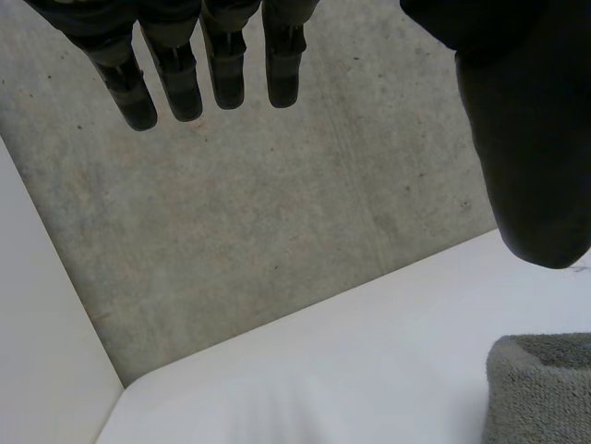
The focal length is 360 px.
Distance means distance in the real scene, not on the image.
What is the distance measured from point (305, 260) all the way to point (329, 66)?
0.376 m

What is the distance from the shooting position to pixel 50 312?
0.564 meters

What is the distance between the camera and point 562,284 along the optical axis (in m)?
0.488

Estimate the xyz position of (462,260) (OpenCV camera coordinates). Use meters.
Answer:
(0.313, 0.067, 0.682)

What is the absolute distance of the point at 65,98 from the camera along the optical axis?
62.1 cm

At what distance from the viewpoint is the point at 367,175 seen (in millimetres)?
723

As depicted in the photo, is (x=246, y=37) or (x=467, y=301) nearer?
(x=467, y=301)

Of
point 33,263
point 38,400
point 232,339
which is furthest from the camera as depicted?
point 232,339

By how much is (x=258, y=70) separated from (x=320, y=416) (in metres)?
0.571

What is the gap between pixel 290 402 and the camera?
1.481 feet

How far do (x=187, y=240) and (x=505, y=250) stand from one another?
23.12 inches

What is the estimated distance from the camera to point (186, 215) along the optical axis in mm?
678

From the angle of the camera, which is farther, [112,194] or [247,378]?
[112,194]

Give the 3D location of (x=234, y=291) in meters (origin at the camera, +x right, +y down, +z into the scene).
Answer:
(-0.122, 0.131, 0.710)

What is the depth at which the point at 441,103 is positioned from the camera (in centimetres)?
72.8

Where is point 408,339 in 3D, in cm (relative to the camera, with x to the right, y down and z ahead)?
(15.3, 15.7, 49.3)

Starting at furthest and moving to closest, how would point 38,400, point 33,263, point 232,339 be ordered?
point 232,339 → point 33,263 → point 38,400

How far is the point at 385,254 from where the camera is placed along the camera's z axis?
0.750 meters

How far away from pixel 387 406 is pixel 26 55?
76.1 centimetres

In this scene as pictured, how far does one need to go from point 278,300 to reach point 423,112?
1.559ft

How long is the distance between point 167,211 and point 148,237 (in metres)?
0.060

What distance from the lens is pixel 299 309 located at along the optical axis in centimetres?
73.4

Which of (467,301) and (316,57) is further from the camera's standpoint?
(316,57)
